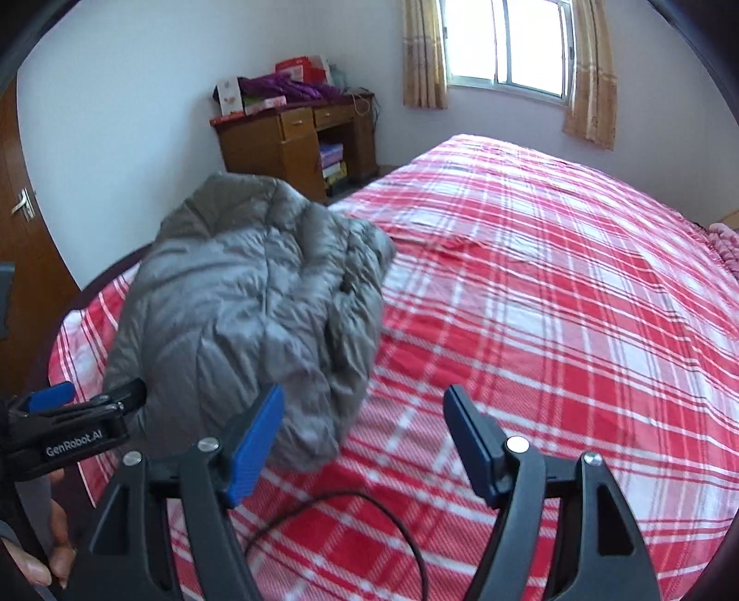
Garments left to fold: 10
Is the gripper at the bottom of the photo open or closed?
It is open.
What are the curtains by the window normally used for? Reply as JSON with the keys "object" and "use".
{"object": "curtains", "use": "covering a window to block light and give privacy"}
Does the bed cover at x=531, y=287 lie farther from the camera than the wooden desk at x=296, y=144? Return a boolean.
False
How distant is the point at x=213, y=121 from the wooden desk at x=296, y=144 in m? Round it. Number only.
0.6
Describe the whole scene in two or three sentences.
A bedroom is seen from behind a black gripper, with a bed under a red and white plaid cover filling much of the view. A grey quilted item, like a puffer jacket, lies on the bed to the left. Behind it are a wooden desk with things piled on top, a bright window with patterned curtains, and a brown door at the left edge.
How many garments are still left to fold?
10 garments
Estimate the camera's range to the point at x=278, y=174. Report lengths in m. Round it. Number only.
1.4
